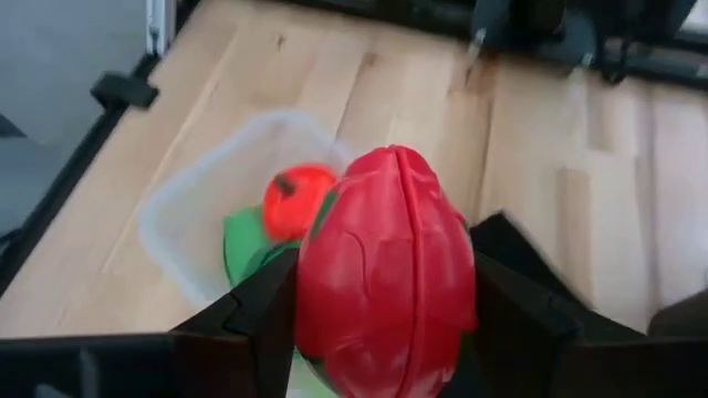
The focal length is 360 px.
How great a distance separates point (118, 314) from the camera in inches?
10.18

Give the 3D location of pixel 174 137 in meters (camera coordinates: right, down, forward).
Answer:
(-0.162, -0.058, 0.325)

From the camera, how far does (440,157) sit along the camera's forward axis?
12.58 inches

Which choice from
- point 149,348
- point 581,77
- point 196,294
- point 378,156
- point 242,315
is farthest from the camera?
point 581,77

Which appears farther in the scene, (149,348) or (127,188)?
(127,188)

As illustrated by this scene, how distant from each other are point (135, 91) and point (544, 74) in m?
0.406

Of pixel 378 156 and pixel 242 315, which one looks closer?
pixel 242 315

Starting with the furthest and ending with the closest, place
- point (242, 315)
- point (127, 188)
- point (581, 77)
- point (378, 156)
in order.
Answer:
point (581, 77), point (127, 188), point (378, 156), point (242, 315)

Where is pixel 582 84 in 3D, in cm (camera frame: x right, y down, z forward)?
(23.4, -11.8, 35.9)

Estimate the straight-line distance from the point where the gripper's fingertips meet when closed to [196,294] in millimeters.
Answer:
208

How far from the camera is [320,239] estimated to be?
0.084m

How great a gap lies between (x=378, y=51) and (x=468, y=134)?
131 millimetres

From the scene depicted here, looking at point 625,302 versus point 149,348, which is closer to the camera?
point 149,348

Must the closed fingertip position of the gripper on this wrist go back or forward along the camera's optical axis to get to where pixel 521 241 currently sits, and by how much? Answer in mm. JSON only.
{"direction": "forward", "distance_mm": 152}

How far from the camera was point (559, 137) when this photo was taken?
0.331 meters

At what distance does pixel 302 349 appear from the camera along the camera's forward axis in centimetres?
8.2

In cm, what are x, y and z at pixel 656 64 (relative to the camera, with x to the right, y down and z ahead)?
(30.7, -13.8, 35.7)

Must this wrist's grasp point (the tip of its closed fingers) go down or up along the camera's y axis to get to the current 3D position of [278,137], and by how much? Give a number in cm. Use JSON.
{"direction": "up", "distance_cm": 7.6}

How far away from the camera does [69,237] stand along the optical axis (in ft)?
0.929

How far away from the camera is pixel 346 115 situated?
337mm

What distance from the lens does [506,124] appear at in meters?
0.336

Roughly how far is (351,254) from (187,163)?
279mm

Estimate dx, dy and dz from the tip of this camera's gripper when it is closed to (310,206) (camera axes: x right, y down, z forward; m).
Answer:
(-0.035, -0.015, 0.100)

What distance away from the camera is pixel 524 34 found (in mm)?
353

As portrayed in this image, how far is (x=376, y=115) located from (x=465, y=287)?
0.275 metres

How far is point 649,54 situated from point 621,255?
0.743ft

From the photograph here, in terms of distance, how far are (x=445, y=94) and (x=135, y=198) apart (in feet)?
0.973
